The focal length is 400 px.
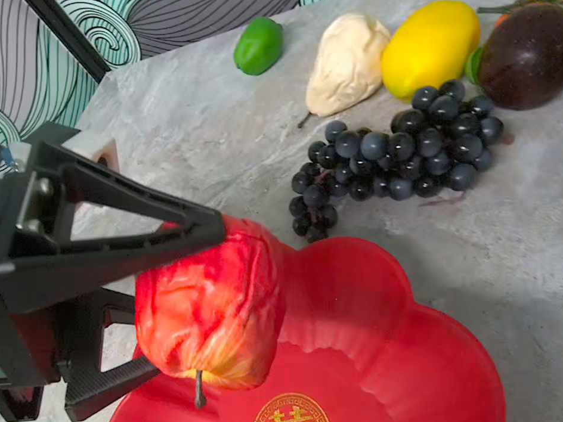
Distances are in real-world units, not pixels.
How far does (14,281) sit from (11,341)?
31 mm

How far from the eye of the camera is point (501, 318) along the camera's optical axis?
0.269 metres

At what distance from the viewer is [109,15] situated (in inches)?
28.43

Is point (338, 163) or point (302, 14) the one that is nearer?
point (338, 163)

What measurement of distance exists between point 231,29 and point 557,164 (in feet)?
1.600

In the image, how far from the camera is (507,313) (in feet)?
0.883

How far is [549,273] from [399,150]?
4.60 inches

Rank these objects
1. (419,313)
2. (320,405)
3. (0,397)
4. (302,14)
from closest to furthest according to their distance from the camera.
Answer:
1. (0,397)
2. (419,313)
3. (320,405)
4. (302,14)

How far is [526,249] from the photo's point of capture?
0.945 ft

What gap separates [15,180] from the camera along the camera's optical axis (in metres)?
0.140

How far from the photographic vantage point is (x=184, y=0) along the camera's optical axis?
0.668 metres

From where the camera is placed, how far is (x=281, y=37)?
53.4 cm

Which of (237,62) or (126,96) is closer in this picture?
(237,62)

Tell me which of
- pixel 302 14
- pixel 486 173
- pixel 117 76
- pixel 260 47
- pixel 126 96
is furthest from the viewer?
pixel 117 76

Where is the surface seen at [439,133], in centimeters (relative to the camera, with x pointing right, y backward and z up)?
(10.9, -31.6, 4.9)

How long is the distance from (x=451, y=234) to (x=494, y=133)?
7.1 cm

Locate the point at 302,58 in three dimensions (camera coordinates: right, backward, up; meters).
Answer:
(0.020, -0.521, 0.169)

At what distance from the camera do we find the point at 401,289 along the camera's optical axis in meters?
0.251

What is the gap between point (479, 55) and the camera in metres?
0.351

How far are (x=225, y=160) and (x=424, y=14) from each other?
0.740 feet

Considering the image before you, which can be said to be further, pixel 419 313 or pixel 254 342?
pixel 419 313

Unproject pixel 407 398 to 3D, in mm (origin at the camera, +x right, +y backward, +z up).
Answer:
(73, -243, -105)

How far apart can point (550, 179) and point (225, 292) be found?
261 millimetres
